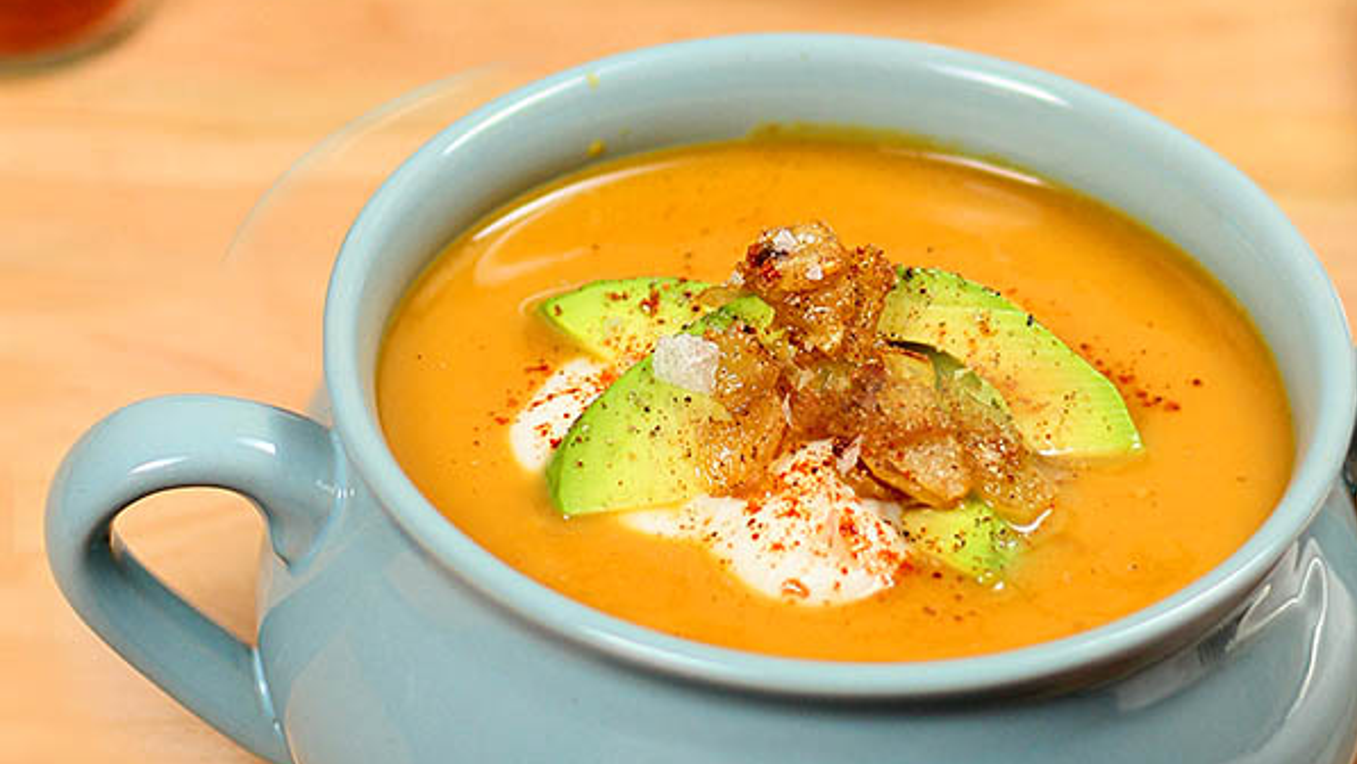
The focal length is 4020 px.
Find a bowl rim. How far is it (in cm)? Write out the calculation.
Location: (780, 669)
Edge pixels: (326, 342), (1344, 460)
Size in pixels = sqrt((1344 - 326)^2 + (460 - 342)^2) = 1025 px
True size ≈ 11.5 cm
Distance from the camera = focal length * true size / size in pixels = 4020 * 11.5 / 1025 = 45.1 cm
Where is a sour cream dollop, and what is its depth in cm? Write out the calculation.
Location: (746, 530)
Edge pixels: (523, 408), (896, 576)
Size in pixels = sqrt((896 - 523)^2 + (576 - 408)^2) = 409 px
True size ≈ 4.8 cm
Distance from the camera = focal length * true size / size in pixels = 4020 * 4.8 / 409 = 47.2 cm
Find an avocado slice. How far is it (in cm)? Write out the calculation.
Location: (1014, 362)
Edge pixels: (896, 276), (1133, 451)
Size in pixels = sqrt((1133 - 896)^2 + (451 - 276)^2) = 295 px
True size ≈ 3.7 cm
Distance from the camera = focal length * true size / size in pixels = 4020 * 3.7 / 295 = 50.4 cm
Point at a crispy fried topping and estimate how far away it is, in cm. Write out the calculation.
Location: (853, 385)
Edge pixels: (735, 287), (1030, 510)
Size in pixels = sqrt((1030 - 735)^2 + (510 - 287)^2) = 370 px
True size ≈ 4.4 cm
Distance from the camera = focal length * true size / size in pixels = 4020 * 4.4 / 370 = 47.8 cm
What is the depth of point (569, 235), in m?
0.530
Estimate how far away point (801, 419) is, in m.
0.484
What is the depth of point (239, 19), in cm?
66.9
